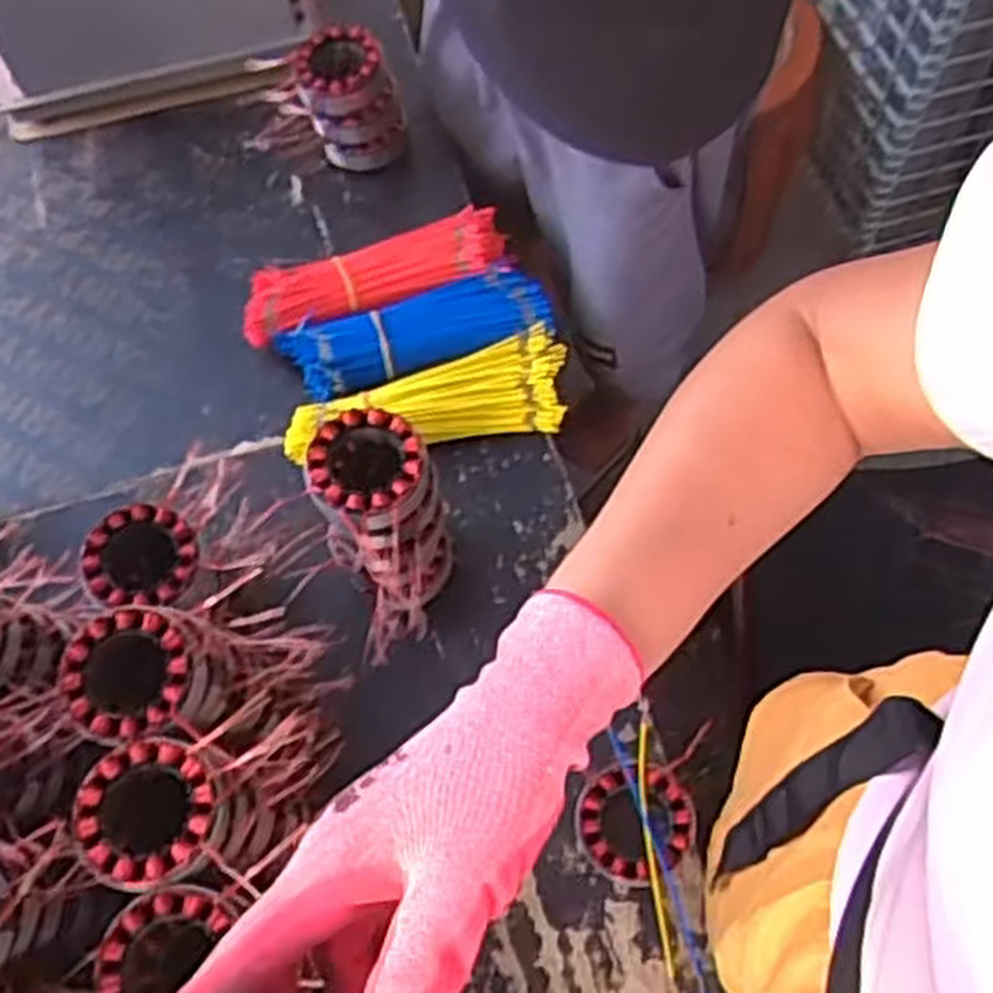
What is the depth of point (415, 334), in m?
0.966
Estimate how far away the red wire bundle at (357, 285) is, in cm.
101.7
